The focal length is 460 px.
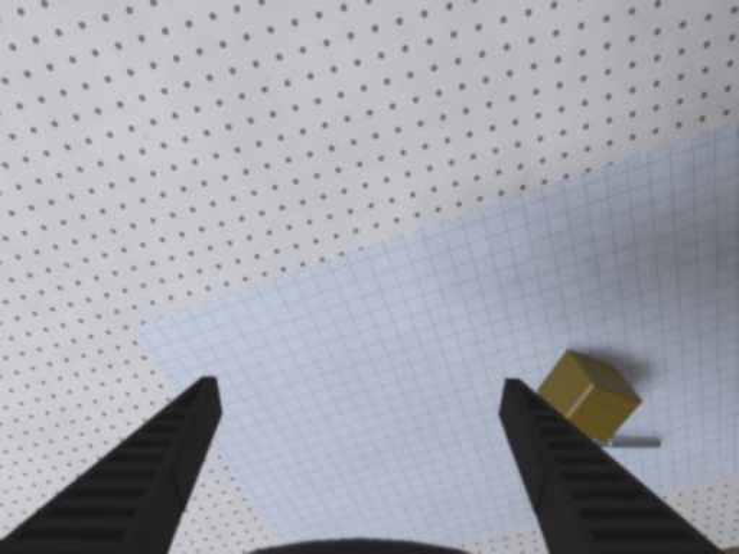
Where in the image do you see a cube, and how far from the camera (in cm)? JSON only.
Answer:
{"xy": [589, 394], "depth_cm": 23.2}

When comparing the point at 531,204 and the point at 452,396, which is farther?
the point at 452,396

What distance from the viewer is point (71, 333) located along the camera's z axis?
246 millimetres

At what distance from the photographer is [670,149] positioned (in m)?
0.211

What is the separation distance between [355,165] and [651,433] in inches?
9.90

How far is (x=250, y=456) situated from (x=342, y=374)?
0.087 metres

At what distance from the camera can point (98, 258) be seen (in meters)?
0.228

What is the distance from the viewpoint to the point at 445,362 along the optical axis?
26.1 cm

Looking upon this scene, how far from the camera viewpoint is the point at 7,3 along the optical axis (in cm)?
17.9

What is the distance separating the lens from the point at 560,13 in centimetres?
18.6

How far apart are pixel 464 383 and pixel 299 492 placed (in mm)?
136

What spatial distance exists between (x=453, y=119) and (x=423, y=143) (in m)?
0.017

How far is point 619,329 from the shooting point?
0.254 meters

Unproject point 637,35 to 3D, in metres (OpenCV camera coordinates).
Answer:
(0.111, -0.101, 0.190)

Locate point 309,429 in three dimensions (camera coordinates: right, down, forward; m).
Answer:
(-0.037, 0.093, 0.280)

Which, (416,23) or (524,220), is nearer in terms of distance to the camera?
(416,23)

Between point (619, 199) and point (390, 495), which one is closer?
point (619, 199)

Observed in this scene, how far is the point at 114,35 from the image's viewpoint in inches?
7.28
